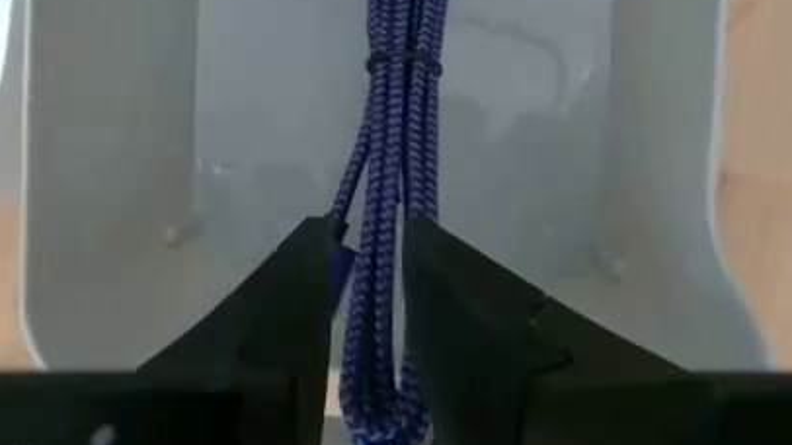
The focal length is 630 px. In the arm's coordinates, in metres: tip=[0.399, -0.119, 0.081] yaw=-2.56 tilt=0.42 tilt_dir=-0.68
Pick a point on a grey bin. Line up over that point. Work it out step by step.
Grey bin: pixel (106, 77)
Going straight down, the gripper lands at: (384, 215)
Gap right in the picture ≈ -0.064 m
Gap up in the picture ≈ 0.036 m
Picture right, in the arm's axes = (cos(yaw), sin(yaw)) = (cos(-2.56), sin(-2.56)) = (-0.836, -0.549)
Picture up, in the arm's axes = (-sin(yaw), cos(yaw)) = (0.549, -0.836)
Move = gap right · picture right + gap up · picture up = -0.064 · (-0.836, -0.549) + 0.036 · (0.549, -0.836) = (0.073, 0.005) m
New position = tip + move = (0.399, -0.119) + (0.073, 0.005) = (0.472, -0.114) m
Length of the move = √(0.073² + 0.005²) = 0.073 m
Lined up to begin with (within 0.02 m)? 0.073 ≥ 0.02, so no
